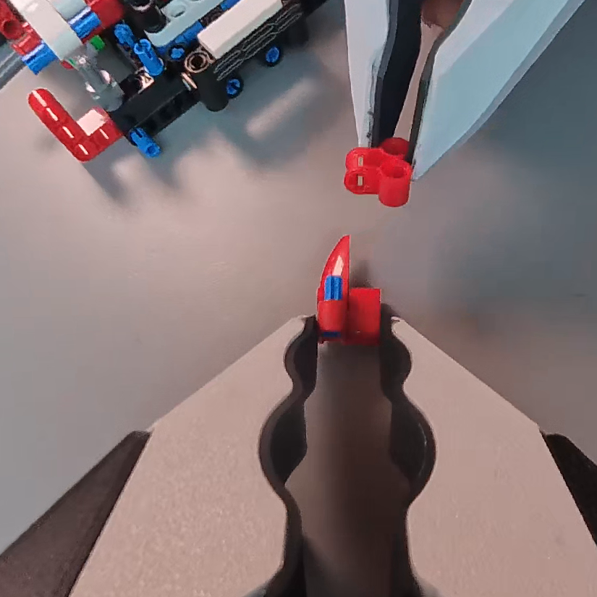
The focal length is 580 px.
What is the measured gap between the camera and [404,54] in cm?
13.6

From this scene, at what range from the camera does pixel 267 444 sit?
0.092 meters

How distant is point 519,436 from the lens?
0.090m

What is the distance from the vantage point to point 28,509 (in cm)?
15.8

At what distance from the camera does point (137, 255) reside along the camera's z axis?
184 millimetres

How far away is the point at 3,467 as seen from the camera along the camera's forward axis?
0.165 meters
